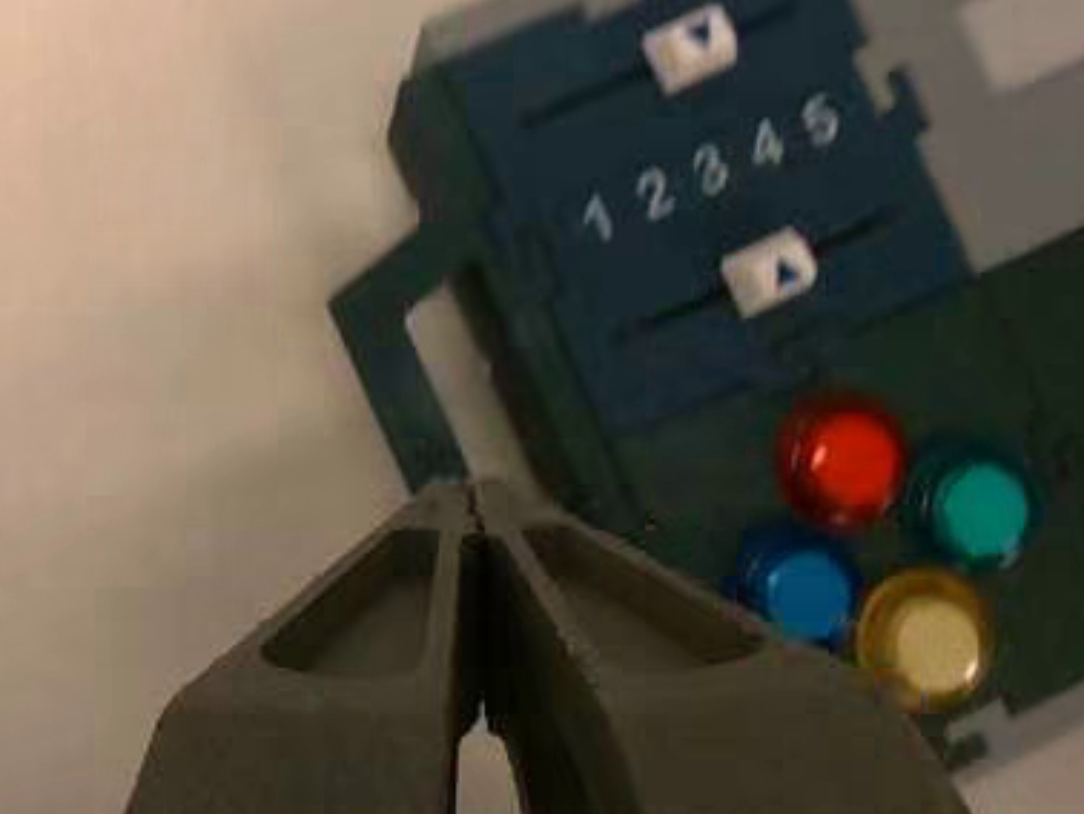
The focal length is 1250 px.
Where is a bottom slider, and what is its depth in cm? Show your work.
Position in the image: (767, 267)
Edge pixels: (728, 293), (810, 252)
Size in pixels = √((810 − 728)² + (293 − 252)²) = 92 px
Real size ≈ 2.0 cm
Depth = focal length × real size ÷ size in pixels = 1250 × 2.0 ÷ 92 = 27.2 cm
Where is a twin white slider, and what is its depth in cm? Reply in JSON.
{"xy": [689, 44], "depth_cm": 28.4}
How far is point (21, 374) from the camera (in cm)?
37.3
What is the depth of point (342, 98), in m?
0.382
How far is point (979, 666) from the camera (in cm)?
28.9
